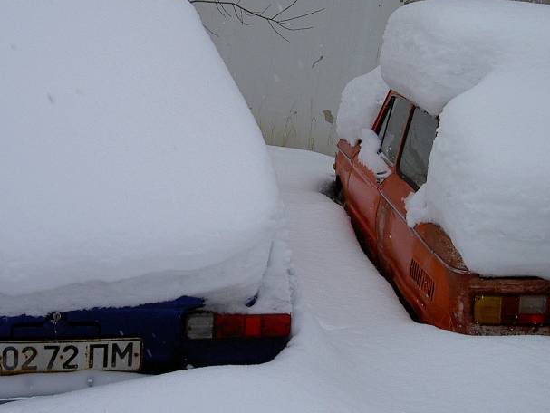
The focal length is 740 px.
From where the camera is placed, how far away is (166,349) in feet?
7.85

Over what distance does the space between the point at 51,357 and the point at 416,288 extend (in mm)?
1683

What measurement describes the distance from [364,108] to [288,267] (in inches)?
88.8

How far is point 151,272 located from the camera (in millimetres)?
2199

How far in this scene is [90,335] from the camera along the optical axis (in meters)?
2.31

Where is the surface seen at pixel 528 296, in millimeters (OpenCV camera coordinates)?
(1007, 357, 2963)

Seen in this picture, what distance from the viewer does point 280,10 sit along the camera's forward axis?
8.04 meters

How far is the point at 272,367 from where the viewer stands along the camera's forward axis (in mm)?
2426

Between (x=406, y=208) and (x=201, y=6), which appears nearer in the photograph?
(x=406, y=208)

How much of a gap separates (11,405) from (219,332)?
656 mm

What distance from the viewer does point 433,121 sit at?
363cm

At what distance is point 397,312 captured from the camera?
3.35 meters

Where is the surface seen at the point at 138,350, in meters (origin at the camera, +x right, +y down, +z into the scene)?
(-0.43, 0.45, 2.36)

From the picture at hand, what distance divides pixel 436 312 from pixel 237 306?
41.3 inches

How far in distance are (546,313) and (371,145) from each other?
1.76 metres

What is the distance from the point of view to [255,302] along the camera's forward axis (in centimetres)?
248

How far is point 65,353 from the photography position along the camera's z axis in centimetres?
229

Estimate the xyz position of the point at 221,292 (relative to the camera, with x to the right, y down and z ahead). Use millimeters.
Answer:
(-167, 268, 2344)

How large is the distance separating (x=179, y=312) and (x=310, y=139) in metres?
6.17
